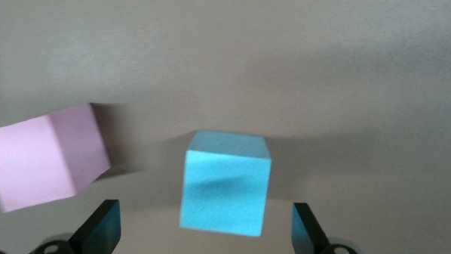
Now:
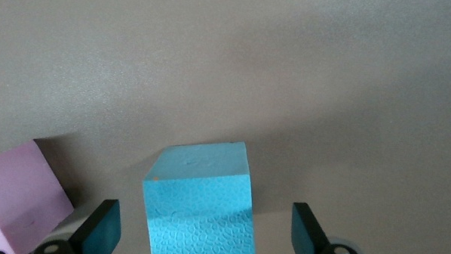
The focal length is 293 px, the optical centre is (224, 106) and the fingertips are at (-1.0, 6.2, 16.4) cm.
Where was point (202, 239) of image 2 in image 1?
[224, 203]
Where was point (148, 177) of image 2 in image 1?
[192, 147]
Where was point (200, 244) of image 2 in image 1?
[222, 207]
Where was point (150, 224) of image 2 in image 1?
[186, 184]
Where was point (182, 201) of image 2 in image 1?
[215, 171]
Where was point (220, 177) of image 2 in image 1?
[248, 157]
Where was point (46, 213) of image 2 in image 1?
[94, 163]
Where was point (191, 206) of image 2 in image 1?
[222, 176]
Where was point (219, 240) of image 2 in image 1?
[237, 206]
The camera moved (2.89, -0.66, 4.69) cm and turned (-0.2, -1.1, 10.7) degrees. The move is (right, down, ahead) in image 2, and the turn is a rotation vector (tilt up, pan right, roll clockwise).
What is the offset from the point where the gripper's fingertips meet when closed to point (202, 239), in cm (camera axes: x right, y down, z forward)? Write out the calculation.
Match in image 1: (224, 203)
Lens distortion: small
With the camera's turn undone = (224, 203) rotated by (0.2, 1.1, -10.7) degrees = (248, 200)
Shift in x = 248 - 202 = 46 px
Pixels from centre = 248 - 224 = 24 px
Depth = (focal length * move right - pixels from centre * move ahead) / shift = (293 * 2.89 - 24 * 4.69) / 46 = (846.77 - 112.56) / 46 = 734.21 / 46 = 16.0 cm
Right of the camera = (x - centre x) * depth / focal length = (202 - 224) * 16.0 / 293 = -1.2 cm
Down from the camera = (y - centre y) * depth / focal length = (239 - 106) * 16.0 / 293 = 7.3 cm
Offset = (right, down, depth) - fingertips = (-1.2, 7.3, 16.0) - (-1.0, 6.2, 16.4) = (-0.2, 1.1, -0.4) cm
Between the fingers? maybe
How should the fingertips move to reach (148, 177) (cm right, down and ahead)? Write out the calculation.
Match in image 1: (192, 147)
Lens distortion: small
With the camera's turn undone = (192, 147) rotated by (0.2, 1.1, -10.7) degrees = (206, 151)
Shift in x = 206 - 148 = 58 px
Pixels from centre = 206 - 224 = -18 px
Depth = (focal length * move right - pixels from centre * move ahead) / shift = (293 * 2.89 - (-18) * 4.69) / 58 = (846.77 - (-84.42)) / 58 = 931.19 / 58 = 16.1 cm
Right of the camera = (x - centre x) * depth / focal length = (148 - 224) * 16.1 / 293 = -4.2 cm
Down from the camera = (y - centre y) * depth / focal length = (177 - 106) * 16.1 / 293 = 3.9 cm
Offset = (right, down, depth) - fingertips = (-4.2, 3.9, 16.1) - (-1.0, 6.2, 16.4) = (-3.2, -2.3, -0.3) cm
Between the fingers? no
